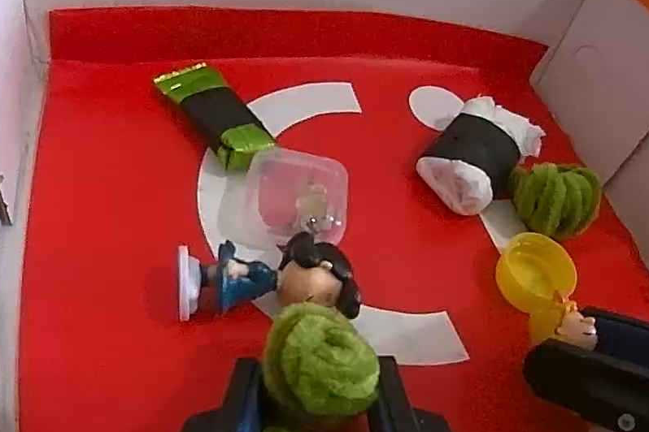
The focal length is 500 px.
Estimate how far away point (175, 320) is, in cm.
14.0
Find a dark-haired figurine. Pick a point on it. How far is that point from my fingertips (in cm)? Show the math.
Where the fingertips would meet: at (315, 376), depth ≈ 13.1 cm
Dark-haired figurine: at (315, 274), depth ≈ 13.8 cm
Forward = object depth - fingertip depth = 13.8 - 13.1 = 0.7 cm
Right of the fingertips ≈ 0.0 cm
Down from the fingertips ≈ -2.7 cm
Total distance = sqrt(forward^2 + right^2 + down^2) = sqrt(0.7^2 + 0.0^2 + (-2.7)^2) = 2.8 cm
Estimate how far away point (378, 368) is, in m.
0.113
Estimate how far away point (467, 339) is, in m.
0.158
